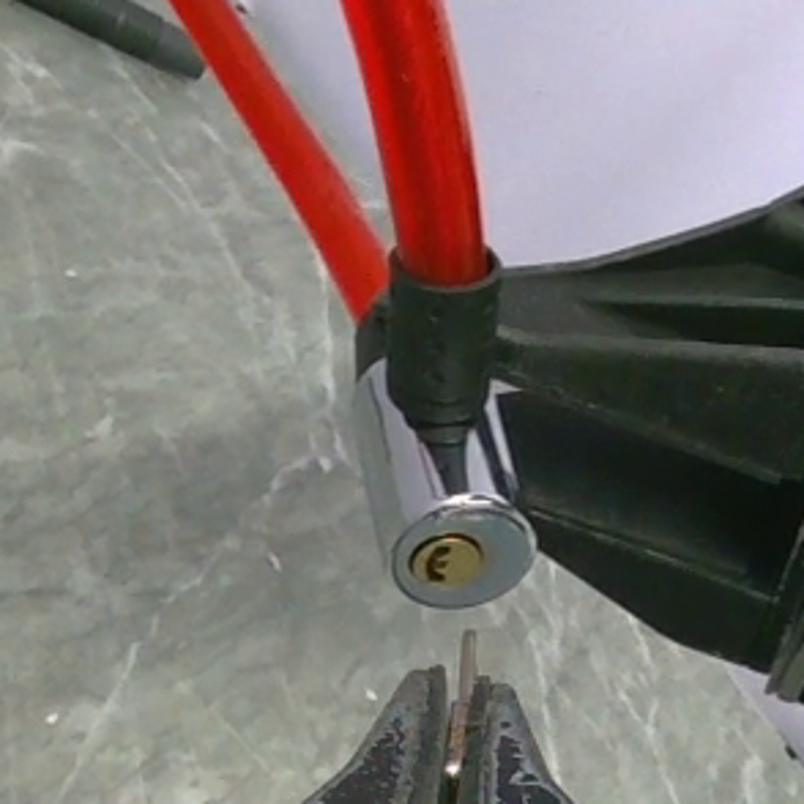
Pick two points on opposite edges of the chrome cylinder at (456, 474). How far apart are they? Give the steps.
Actual size ~ 2.3 cm
Edge pixels: (370, 500), (509, 459)
Size in the image = sqrt((509 - 370)**2 + (500 - 459)**2) = 145 px
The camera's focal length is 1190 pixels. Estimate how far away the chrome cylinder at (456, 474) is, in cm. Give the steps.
Distance from the camera = focal length * actual size / size in the image = 1190 * 2.3 / 145 = 18.9 cm
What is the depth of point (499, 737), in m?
0.118
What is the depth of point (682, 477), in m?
0.208
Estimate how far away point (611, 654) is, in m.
0.606
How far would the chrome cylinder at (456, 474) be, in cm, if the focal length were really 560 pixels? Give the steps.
Distance from the camera = focal length * actual size / size in the image = 560 * 2.3 / 145 = 8.9 cm
